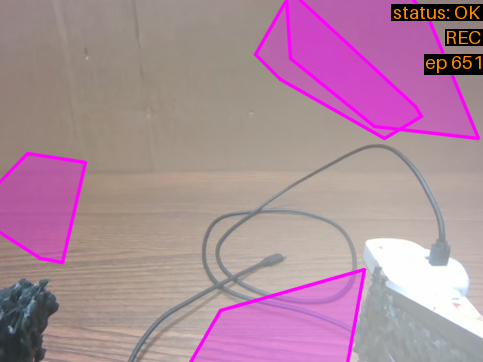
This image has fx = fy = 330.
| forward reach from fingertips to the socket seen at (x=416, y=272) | 156 mm |
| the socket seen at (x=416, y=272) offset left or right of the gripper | right: 184 mm |
